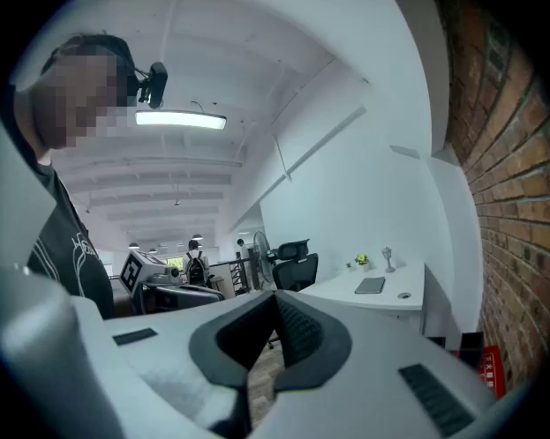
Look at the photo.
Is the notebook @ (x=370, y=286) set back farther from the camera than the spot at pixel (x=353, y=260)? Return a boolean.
False
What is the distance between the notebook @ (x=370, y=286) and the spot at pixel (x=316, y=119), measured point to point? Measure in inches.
~67.5 inches
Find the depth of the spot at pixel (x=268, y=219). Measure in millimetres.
2448 millimetres or so.
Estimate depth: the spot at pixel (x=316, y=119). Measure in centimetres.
I'd estimate 130.7 centimetres.
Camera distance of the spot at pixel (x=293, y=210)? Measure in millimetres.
I'd estimate 1847 millimetres.
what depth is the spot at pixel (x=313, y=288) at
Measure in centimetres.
I'd estimate 94.2 centimetres.
